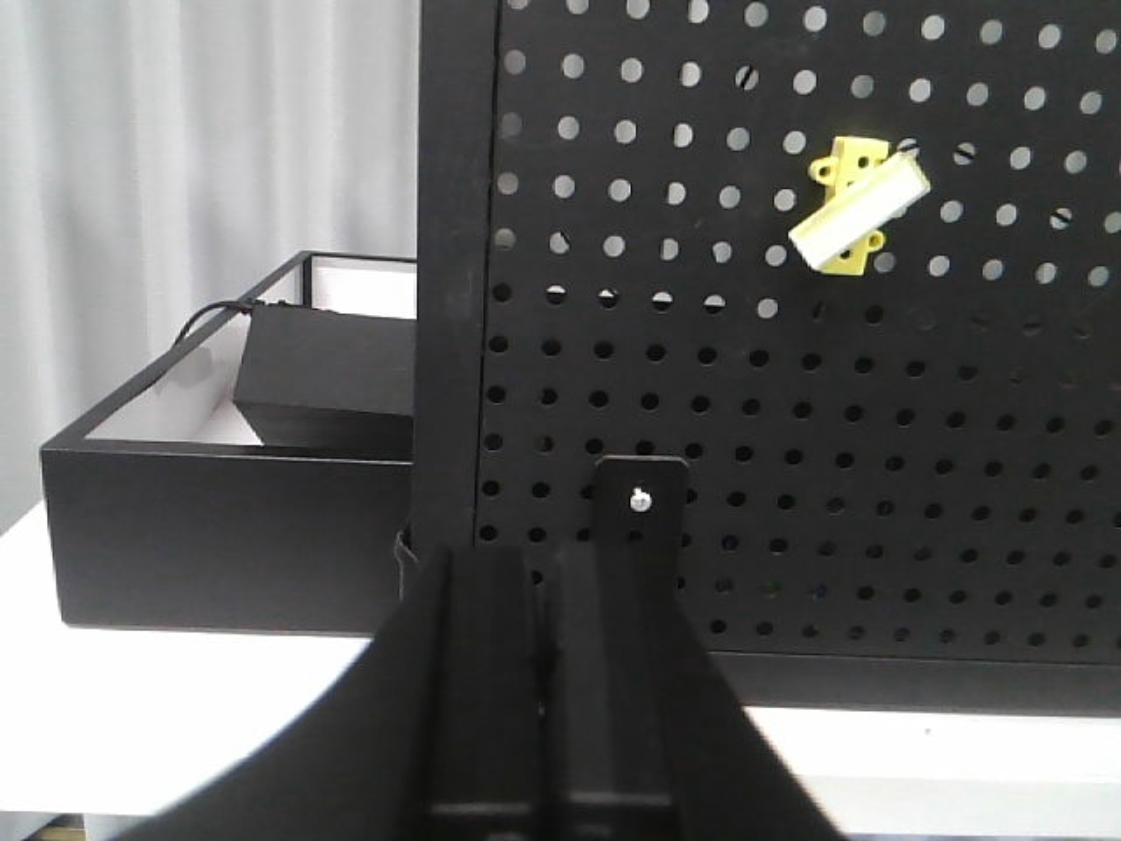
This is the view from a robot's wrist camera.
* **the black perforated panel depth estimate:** 27 cm
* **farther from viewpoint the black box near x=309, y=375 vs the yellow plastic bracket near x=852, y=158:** The black box
